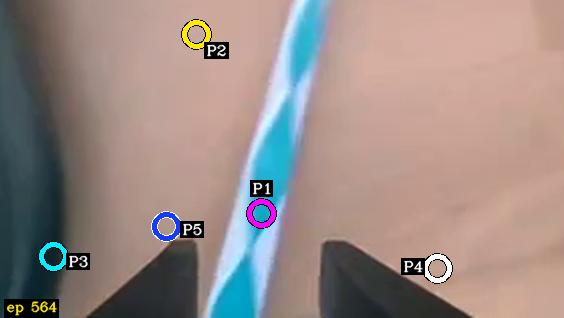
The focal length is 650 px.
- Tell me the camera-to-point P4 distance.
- 6.5 in
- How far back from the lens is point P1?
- 5.9 in
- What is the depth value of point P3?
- 6.1 in
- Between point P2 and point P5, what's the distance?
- 1.8 in
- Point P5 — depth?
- 6.0 in
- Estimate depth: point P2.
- 5.8 in
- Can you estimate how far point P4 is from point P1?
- 1.9 in
